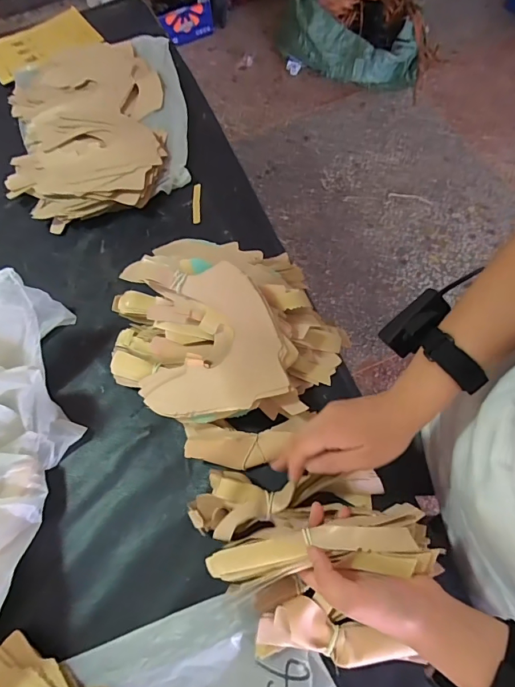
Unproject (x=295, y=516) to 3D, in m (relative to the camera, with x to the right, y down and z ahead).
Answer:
(0.038, 0.172, 0.421)

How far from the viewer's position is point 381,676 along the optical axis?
37.9 cm

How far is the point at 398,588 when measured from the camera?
33.2 centimetres

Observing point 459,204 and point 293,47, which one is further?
point 293,47

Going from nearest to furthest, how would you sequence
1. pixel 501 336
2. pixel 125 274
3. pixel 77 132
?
pixel 501 336 → pixel 125 274 → pixel 77 132

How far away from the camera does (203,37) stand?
2.048 m

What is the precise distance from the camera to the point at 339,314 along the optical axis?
1392 millimetres

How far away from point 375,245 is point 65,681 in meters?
1.419

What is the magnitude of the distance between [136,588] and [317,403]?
272mm

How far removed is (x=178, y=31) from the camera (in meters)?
1.984

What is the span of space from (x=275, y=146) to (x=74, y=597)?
1680 millimetres

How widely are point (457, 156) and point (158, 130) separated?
4.383ft

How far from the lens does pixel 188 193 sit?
65.8 centimetres

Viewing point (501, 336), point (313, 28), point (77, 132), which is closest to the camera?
point (501, 336)

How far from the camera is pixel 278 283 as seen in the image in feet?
1.652

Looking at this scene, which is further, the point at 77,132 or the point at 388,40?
the point at 388,40

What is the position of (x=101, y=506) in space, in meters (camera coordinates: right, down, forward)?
(-0.173, 0.181, 0.470)

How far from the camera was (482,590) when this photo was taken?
42.4 cm

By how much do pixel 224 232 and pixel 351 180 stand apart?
46.27 inches

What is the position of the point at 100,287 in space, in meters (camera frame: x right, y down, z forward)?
(-0.219, -0.078, 0.594)

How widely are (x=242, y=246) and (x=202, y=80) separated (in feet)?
5.447

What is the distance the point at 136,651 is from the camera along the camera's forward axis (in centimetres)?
40.3

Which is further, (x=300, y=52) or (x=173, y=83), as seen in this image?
(x=300, y=52)
